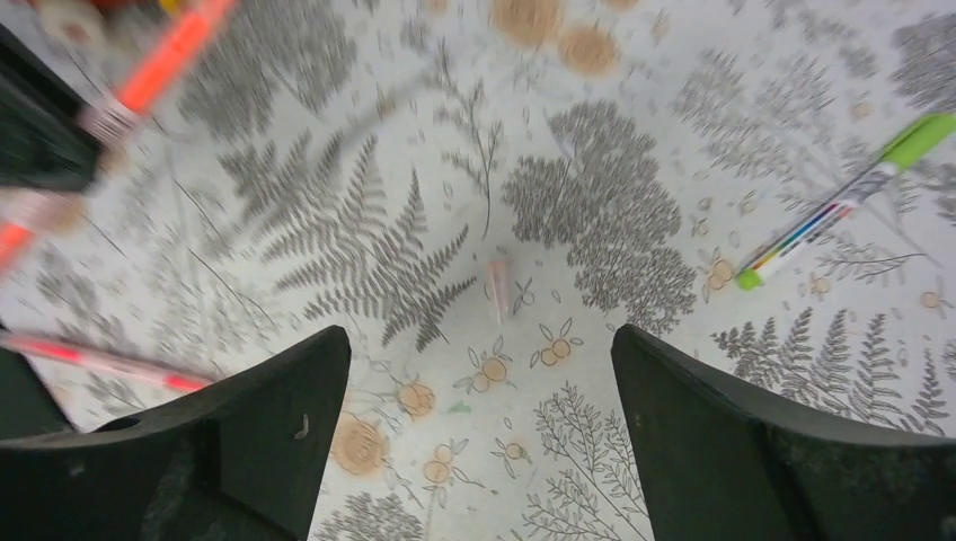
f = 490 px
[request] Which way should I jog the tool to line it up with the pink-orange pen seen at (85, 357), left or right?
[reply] left
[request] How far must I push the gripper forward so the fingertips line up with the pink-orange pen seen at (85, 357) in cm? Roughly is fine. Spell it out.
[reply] five centimetres
